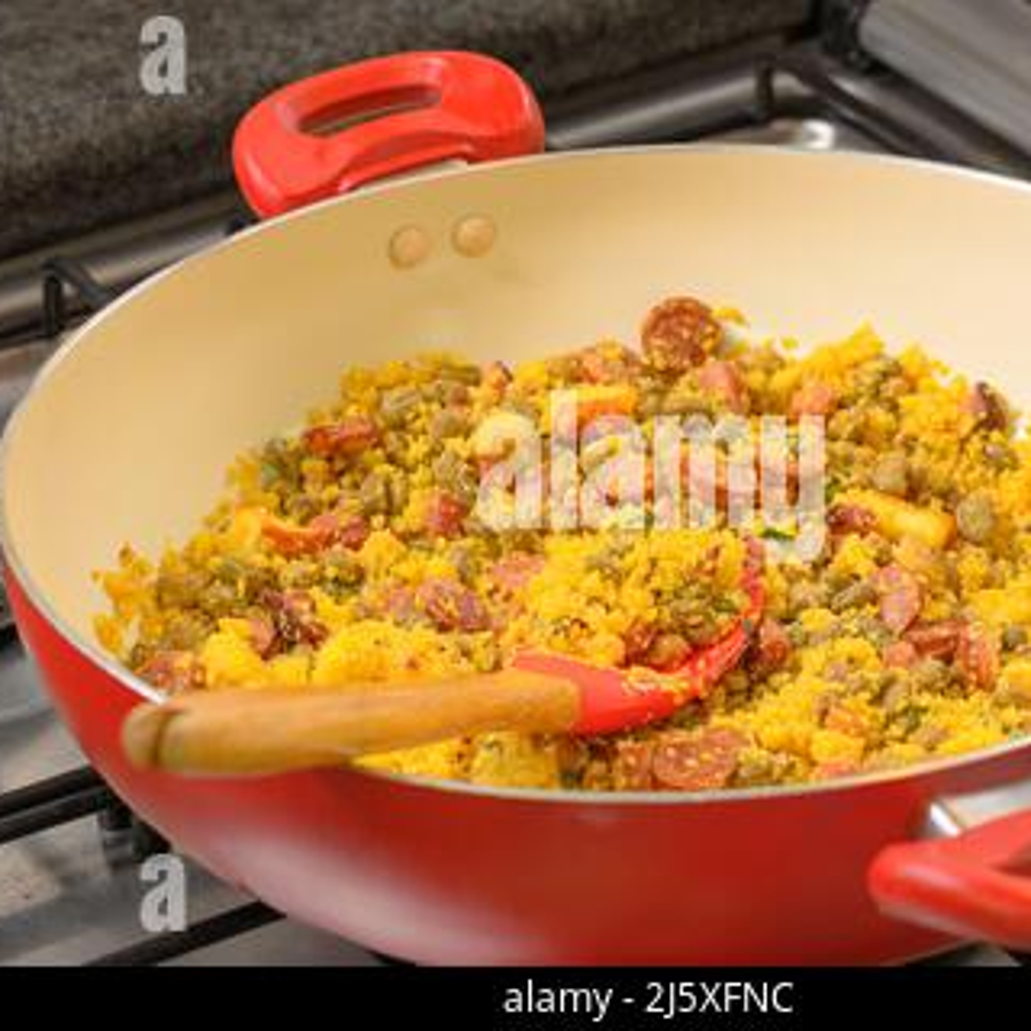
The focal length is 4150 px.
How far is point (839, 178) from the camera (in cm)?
111.4
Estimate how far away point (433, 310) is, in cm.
112.5
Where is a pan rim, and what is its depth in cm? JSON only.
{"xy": [745, 790], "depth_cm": 84.9}
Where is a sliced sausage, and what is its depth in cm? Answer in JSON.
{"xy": [697, 758], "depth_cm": 93.6}
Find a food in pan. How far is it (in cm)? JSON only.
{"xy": [836, 636], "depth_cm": 99.4}
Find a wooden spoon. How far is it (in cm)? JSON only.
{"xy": [420, 710], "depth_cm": 86.8}
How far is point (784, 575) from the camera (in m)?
1.021
